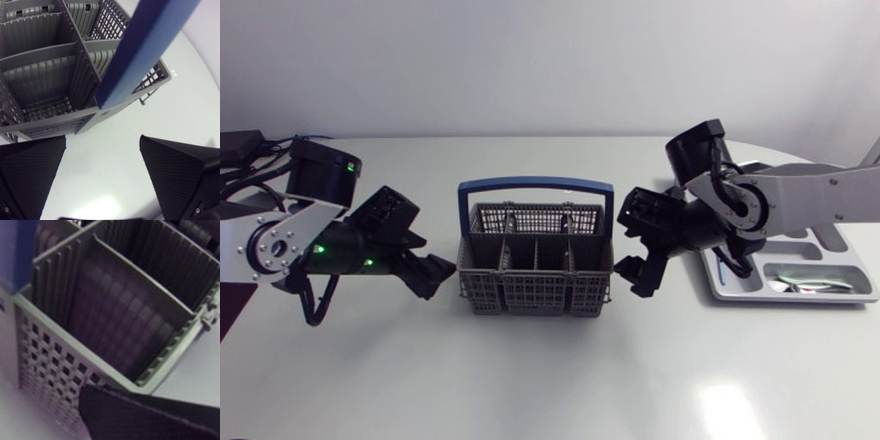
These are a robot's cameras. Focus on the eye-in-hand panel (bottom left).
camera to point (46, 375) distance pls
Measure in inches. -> 6.2 in.
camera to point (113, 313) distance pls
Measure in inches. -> 7.1 in.
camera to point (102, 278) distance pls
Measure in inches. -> 6.7 in.
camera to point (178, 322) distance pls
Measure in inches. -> 6.2 in.
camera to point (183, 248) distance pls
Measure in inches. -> 7.2 in.
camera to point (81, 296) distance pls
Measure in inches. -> 7.4 in.
